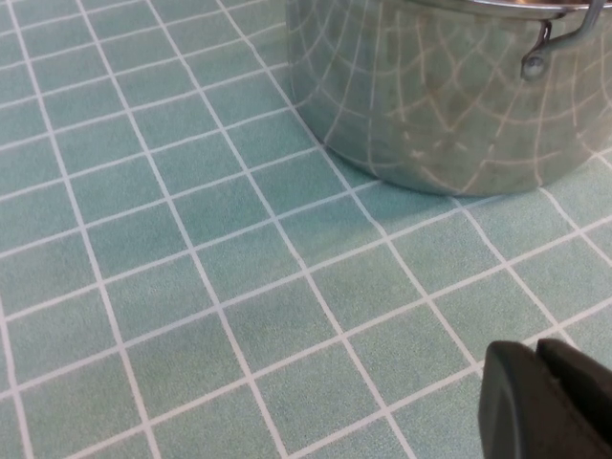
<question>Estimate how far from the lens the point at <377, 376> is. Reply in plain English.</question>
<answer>I'd estimate 26.6 cm.</answer>
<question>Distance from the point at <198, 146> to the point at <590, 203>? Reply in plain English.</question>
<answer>About 22.9 cm apart.</answer>
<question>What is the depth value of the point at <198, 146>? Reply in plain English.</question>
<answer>35.0 cm, roughly.</answer>
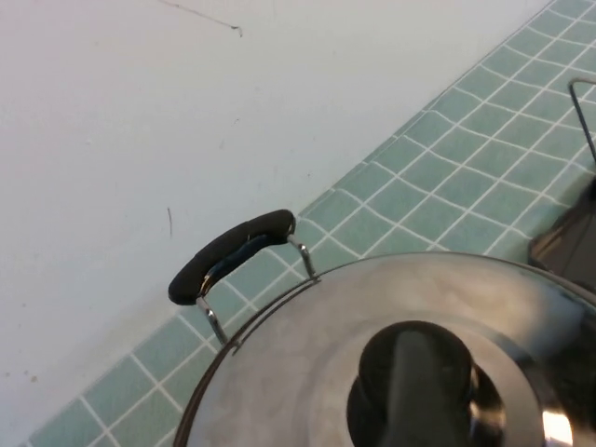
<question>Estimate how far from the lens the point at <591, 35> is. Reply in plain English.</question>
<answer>I'd estimate 68.1 cm.</answer>
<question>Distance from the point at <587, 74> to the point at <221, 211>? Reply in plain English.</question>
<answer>About 45.0 cm apart.</answer>
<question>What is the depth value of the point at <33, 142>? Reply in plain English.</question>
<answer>33.9 cm, roughly.</answer>
